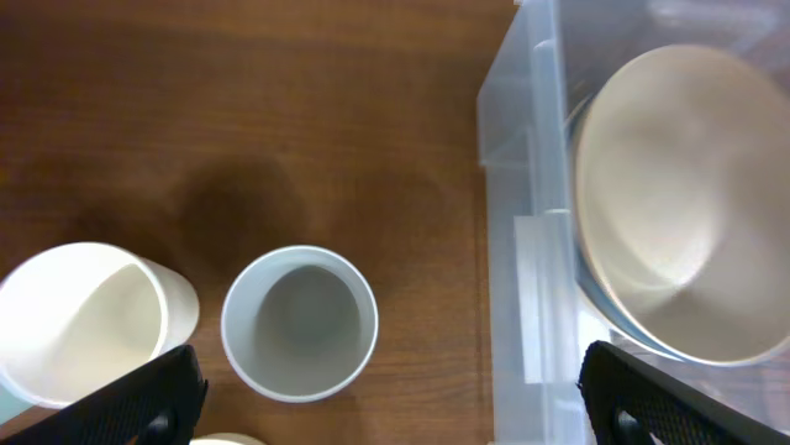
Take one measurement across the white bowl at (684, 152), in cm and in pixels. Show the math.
Physical size ≈ 19.6 cm
Edges: (682, 46), (682, 356)
Size in pixels = 356 - 46 = 310 px
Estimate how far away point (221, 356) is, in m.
0.273
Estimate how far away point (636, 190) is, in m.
0.302
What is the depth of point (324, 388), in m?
0.202
